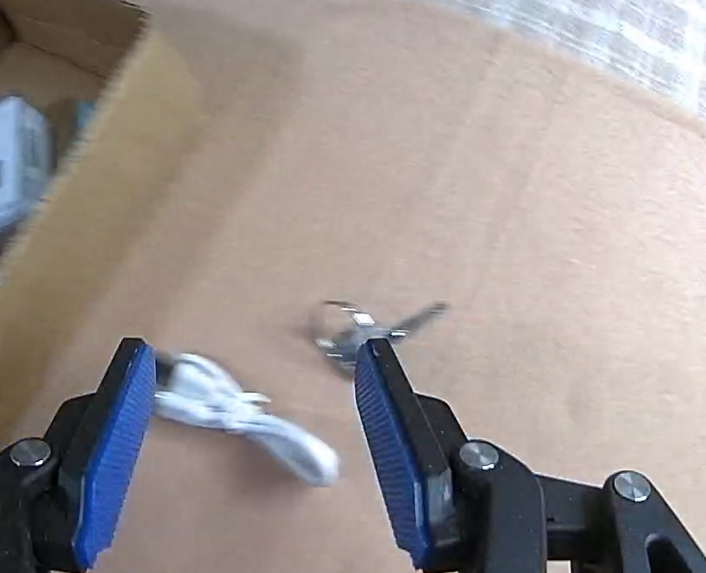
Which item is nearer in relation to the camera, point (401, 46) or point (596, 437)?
point (596, 437)

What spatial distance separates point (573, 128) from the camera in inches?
7.93

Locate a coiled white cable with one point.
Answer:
(242, 411)

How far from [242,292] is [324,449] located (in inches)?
2.75

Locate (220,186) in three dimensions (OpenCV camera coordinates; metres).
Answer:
(-0.055, -0.041, 0.213)

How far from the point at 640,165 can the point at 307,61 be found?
0.153 meters

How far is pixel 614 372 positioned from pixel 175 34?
0.821ft

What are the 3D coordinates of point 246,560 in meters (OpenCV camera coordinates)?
(-0.035, 0.104, 0.178)

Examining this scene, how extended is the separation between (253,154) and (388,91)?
2.50 inches

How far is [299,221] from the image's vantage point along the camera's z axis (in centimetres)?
20.5

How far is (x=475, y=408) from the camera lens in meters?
0.183

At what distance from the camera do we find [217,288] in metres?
0.203

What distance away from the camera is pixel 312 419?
0.617 ft

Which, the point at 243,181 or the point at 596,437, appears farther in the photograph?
the point at 243,181

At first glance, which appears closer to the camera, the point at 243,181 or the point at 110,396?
the point at 110,396

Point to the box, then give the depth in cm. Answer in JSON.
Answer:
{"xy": [113, 169], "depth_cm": 17.0}

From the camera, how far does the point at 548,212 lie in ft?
0.640

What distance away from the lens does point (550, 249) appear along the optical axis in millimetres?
192

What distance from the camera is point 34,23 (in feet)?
0.722
